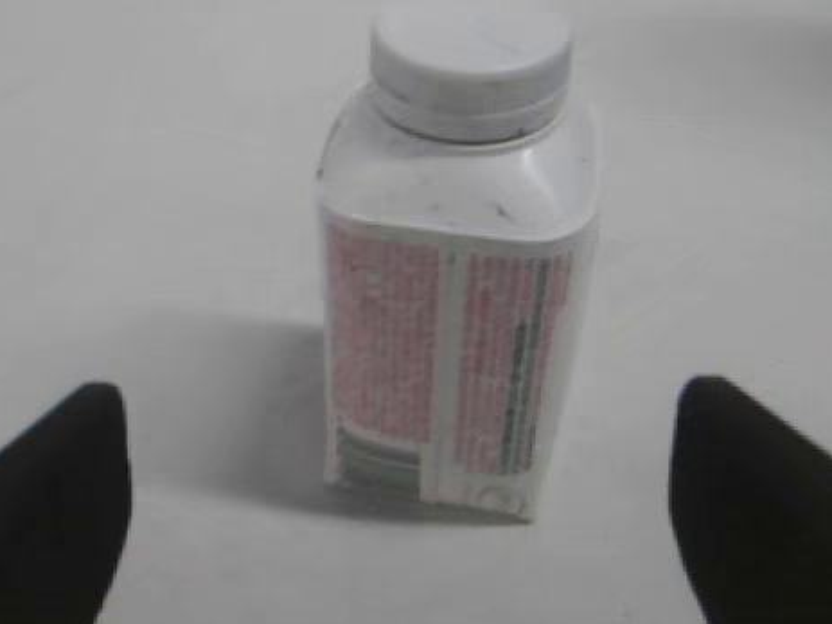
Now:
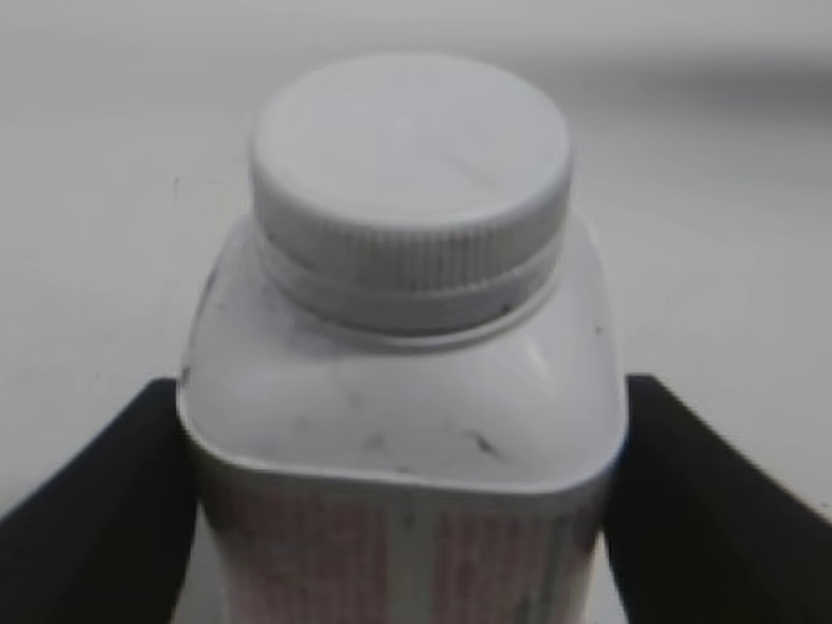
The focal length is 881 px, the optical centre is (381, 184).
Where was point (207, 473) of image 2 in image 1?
[332, 227]
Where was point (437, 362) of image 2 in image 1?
[476, 161]
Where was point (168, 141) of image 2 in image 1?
[275, 79]
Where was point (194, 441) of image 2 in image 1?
[326, 208]
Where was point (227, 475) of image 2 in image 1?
[345, 226]
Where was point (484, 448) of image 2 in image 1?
[500, 213]
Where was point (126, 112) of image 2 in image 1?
[241, 56]
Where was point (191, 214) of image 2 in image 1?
[294, 136]
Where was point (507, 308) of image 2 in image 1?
[522, 132]
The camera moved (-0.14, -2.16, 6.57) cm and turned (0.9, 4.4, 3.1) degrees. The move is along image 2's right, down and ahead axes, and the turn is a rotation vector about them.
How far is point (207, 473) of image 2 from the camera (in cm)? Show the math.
In image 1: (332, 227)
Lens distortion: small
Without the rotation = (332, 227) rotated by (-0.9, -4.4, -3.1) degrees = (266, 246)
Disparity in y = 246 - 473 = -227 px
Pixels from centre = 246 - 184 = 62 px
Depth = (focal length * move down - pixels from centre * move ahead) / disparity = (881 * (-2.16) - 62 * 6.57) / (-227) = (-1902.96 - 407.34) / (-227) = -2310.3 / (-227) = 10.2 cm
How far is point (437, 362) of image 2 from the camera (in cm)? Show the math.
In image 1: (476, 161)
Lens distortion: small
Without the rotation = (476, 161) rotated by (-0.9, -4.4, -3.1) degrees = (407, 172)
Disparity in y = 172 - 362 = -190 px
Pixels from centre = 172 - 184 = -12 px
Depth = (focal length * move down - pixels from centre * move ahead) / disparity = (881 * (-2.16) - (-12) * 6.57) / (-190) = (-1902.96 - (-78.84)) / (-190) = -1824.12 / (-190) = 9.6 cm
